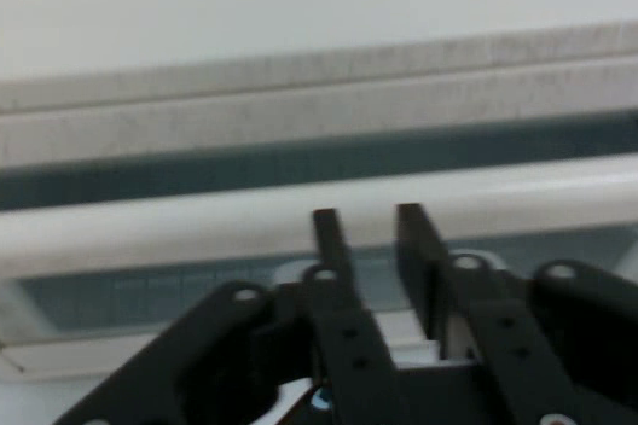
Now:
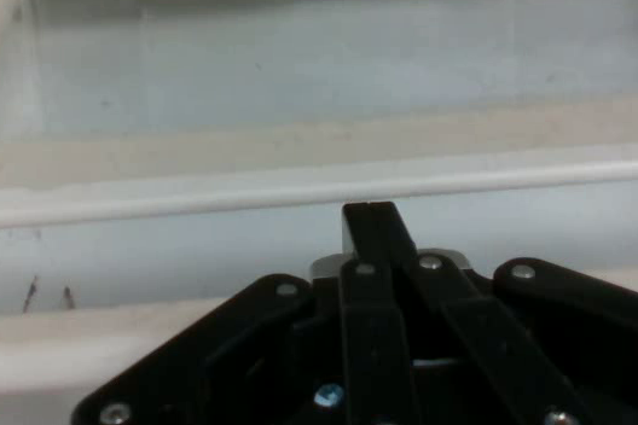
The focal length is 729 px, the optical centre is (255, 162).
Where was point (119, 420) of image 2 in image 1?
on the gripper
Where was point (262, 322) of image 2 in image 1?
moved
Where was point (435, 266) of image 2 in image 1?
on the gripper
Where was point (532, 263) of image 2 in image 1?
on the gripper
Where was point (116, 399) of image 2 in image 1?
on the gripper
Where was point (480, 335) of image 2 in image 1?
on the gripper
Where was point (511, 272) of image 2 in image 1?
on the gripper
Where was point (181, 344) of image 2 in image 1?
on the gripper
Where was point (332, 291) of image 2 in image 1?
on the gripper
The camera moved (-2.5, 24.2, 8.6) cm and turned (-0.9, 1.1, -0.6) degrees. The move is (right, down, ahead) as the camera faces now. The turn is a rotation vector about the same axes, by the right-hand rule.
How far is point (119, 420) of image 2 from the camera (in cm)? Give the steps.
Same point in image 1: it moves with the camera, so can't triangulate
Estimated depth ~ 10.5 cm
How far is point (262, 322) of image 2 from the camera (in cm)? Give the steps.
Same point in image 1: it moved, so can't triangulate
Estimated depth ~ 13.0 cm
